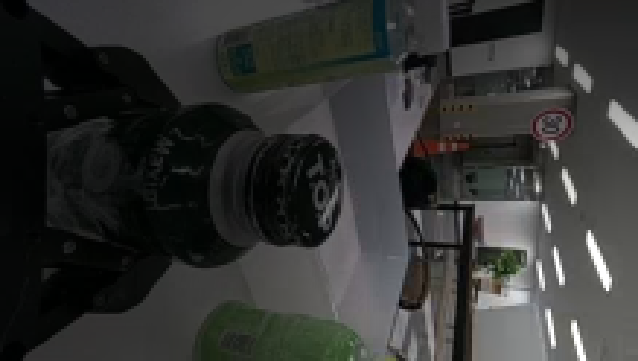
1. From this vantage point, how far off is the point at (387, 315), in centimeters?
About 44.9 cm.
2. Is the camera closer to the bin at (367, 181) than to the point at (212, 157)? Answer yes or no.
No.
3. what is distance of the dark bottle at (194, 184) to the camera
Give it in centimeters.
About 9.3 cm.
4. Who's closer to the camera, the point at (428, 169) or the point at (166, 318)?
The point at (166, 318).
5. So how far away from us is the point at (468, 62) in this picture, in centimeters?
About 823.2 cm.
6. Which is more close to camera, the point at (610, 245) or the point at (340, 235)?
The point at (340, 235).
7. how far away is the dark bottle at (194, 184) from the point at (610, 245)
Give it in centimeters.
About 617.7 cm.
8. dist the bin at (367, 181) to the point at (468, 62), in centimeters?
About 908.2 cm.
